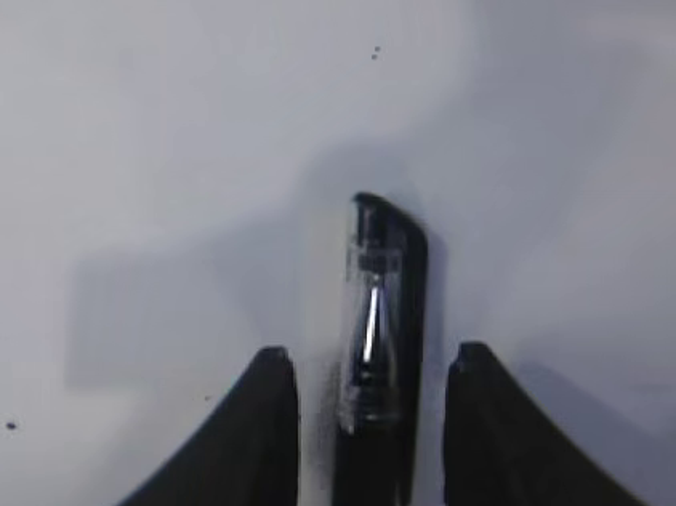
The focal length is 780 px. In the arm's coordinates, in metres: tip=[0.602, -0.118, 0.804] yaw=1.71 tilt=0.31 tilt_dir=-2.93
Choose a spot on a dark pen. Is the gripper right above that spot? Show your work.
Dark pen: at (388, 250)
Where the gripper would land: (367, 355)
Error right in the image ≈ 0.003 m
Error up in the image ≈ 0.017 m
Image right, in the arm's axes = (cos(yaw), sin(yaw)) = (cos(1.71), sin(1.71)) = (-0.139, 0.990)
Image up, in the arm's axes = (-sin(yaw), cos(yaw)) = (-0.990, -0.139)
Move = error right × image right + error up × image up = 0.003 × (-0.139, 0.990) + 0.017 × (-0.990, -0.139) = (-0.017, 0.001) m
Target = tip + move = (0.602, -0.118) + (-0.017, 0.001) = (0.585, -0.117) m
Length of the move = √((-0.017)² + 0.001²) = 0.017 m
Lined up (within 0.02 m)? 0.017 < 0.02, so yes
